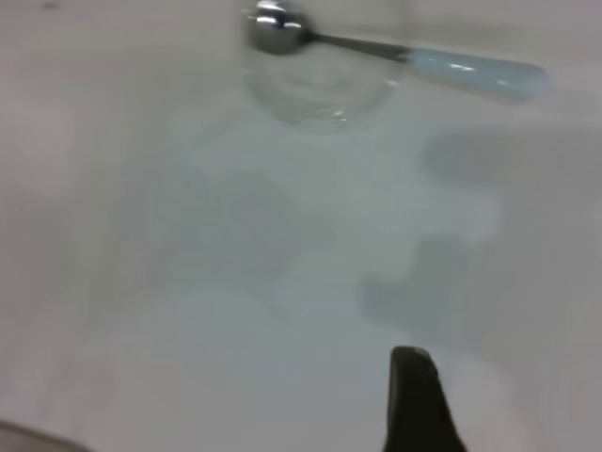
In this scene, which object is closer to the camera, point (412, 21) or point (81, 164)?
point (412, 21)

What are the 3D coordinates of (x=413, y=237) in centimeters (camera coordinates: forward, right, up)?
(30.3, 6.2, -0.3)

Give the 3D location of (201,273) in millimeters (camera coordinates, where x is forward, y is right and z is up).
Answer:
(325, -54, -24)

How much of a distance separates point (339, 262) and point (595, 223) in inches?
5.09

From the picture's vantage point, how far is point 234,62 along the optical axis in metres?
0.312

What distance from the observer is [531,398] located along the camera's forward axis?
299 mm

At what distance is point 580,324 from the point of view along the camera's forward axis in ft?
0.957

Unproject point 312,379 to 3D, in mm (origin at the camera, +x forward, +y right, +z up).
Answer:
(319, 9, -83)

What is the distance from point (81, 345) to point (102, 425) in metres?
0.050

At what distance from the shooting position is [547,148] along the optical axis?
288mm

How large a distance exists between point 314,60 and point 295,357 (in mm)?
162

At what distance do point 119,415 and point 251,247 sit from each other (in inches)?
5.14

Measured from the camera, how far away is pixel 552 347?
295 millimetres

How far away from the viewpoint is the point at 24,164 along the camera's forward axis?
33.8 centimetres

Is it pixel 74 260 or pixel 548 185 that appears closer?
pixel 548 185

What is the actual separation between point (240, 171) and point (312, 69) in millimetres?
67

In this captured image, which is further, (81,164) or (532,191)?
(81,164)

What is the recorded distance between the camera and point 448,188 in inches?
11.72

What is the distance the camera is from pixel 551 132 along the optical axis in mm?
287

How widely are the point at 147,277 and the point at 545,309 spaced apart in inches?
8.52

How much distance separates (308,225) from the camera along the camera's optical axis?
12.29 inches
